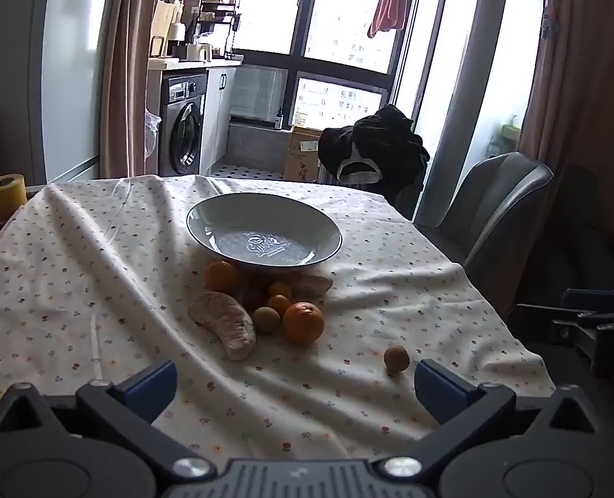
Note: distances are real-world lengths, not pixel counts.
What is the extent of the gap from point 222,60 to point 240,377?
100.13 inches

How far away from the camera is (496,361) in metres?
0.378

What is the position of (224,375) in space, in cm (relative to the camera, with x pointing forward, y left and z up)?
(29.6, 7.3, -11.0)

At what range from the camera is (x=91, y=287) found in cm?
35.5

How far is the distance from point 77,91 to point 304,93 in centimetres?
223.5

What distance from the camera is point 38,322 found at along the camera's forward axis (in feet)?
0.952

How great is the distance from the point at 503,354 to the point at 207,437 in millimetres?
358

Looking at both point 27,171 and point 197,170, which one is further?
point 197,170

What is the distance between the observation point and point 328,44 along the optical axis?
2.633 metres

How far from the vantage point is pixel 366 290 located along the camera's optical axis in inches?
17.92

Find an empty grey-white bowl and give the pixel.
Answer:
(263,236)

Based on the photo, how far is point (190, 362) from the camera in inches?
11.52

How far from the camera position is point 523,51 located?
1.113 meters

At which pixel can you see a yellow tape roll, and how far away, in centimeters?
(5, 193), 43.4 centimeters

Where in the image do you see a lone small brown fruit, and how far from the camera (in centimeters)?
(396, 357), 33.7 centimeters

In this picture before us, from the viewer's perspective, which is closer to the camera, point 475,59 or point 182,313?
point 182,313

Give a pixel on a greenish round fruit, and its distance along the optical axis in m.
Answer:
[266,319], 0.350 m

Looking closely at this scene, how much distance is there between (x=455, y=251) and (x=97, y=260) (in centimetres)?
126.6

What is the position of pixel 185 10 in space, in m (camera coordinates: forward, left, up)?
(2.395, 0.982, 2.005)

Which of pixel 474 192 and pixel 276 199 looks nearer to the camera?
pixel 276 199

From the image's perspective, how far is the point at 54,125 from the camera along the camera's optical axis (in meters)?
0.876
